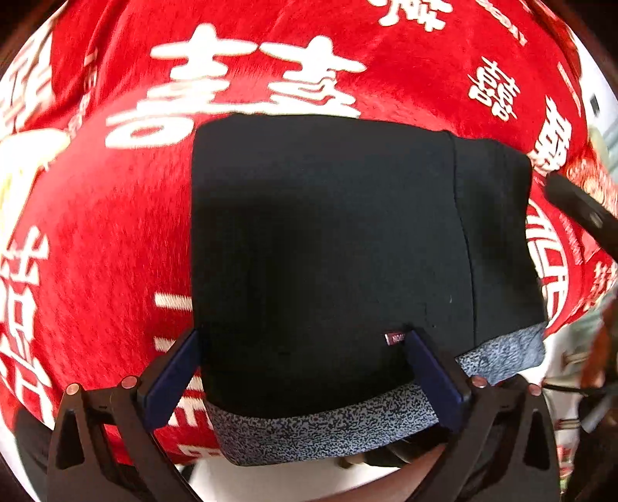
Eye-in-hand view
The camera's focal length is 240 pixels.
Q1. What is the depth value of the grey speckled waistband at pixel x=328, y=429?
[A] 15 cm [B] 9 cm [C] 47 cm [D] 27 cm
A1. [B]

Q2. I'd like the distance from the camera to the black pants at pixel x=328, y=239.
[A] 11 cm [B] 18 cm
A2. [A]

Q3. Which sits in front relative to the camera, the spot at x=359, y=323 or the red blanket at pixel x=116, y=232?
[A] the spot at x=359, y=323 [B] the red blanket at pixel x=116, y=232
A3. [A]

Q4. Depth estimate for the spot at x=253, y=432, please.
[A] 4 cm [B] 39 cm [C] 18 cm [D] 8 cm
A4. [D]

